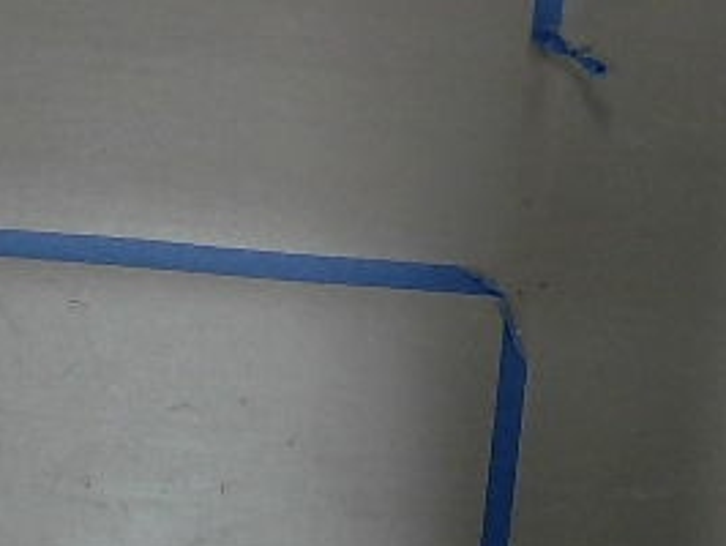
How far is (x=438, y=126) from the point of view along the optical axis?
0.45m

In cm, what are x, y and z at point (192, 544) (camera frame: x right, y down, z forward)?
(-6.3, 10.1, 46.9)

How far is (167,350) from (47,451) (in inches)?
2.31

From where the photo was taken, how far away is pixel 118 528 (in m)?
0.47

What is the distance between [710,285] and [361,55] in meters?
0.15

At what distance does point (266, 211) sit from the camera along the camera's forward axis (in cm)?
45.3

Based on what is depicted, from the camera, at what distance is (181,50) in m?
0.45

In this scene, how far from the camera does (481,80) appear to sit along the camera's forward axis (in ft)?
1.46

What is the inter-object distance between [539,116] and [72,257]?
174 millimetres

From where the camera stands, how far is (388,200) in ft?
1.48

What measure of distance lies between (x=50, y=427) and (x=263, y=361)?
8.2 centimetres

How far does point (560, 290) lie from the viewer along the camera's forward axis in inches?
17.83

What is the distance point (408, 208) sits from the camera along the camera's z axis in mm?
451

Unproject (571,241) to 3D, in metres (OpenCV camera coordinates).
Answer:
(0.075, -0.011, 0.451)

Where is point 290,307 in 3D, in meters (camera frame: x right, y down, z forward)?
(-0.026, 0.012, 0.457)

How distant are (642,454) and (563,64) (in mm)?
144

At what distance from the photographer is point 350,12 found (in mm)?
444

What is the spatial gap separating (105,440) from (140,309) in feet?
0.17
